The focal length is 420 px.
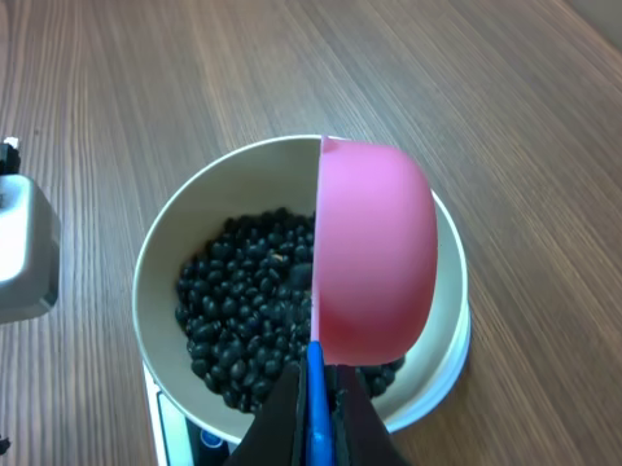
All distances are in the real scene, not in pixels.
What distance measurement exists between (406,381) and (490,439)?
0.09 metres

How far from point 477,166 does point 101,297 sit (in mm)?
321

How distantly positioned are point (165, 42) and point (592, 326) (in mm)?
489

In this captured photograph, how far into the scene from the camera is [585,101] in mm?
362

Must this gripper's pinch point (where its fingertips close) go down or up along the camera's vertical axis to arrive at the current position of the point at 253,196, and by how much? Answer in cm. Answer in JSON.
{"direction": "up", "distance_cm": 5.8}

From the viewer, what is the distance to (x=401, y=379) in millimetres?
225

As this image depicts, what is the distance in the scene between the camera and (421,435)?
0.26 m

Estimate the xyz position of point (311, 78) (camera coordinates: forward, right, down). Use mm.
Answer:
(416, 1, -154)

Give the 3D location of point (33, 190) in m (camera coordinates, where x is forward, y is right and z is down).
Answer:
(0.131, -0.086, -0.013)

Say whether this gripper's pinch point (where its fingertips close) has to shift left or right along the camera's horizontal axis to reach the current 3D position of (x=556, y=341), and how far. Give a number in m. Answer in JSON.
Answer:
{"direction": "right", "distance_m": 0.162}

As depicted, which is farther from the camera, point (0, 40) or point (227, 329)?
point (0, 40)

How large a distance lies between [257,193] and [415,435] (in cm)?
18.2

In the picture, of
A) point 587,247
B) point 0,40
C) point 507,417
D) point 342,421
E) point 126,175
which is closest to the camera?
point 342,421

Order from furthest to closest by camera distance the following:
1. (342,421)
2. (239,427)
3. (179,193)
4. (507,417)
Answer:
(507,417), (179,193), (239,427), (342,421)

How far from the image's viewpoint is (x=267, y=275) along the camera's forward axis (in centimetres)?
25.7

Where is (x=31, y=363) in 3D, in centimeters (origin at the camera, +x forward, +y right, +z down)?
(31.6, -20.8, 9.7)

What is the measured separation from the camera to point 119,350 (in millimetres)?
311

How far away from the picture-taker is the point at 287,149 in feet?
0.83

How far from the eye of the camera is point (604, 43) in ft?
1.28

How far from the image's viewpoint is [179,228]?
0.794 feet

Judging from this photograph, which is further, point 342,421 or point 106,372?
point 106,372

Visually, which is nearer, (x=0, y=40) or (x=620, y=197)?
(x=620, y=197)

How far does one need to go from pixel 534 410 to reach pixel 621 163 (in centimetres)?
21.3

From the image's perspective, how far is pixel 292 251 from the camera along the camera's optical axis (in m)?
0.27

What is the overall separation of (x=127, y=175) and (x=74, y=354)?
0.16m

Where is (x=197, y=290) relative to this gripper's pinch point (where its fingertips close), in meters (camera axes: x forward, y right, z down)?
(0.149, -0.067, -0.001)

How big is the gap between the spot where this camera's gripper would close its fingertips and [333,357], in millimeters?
18
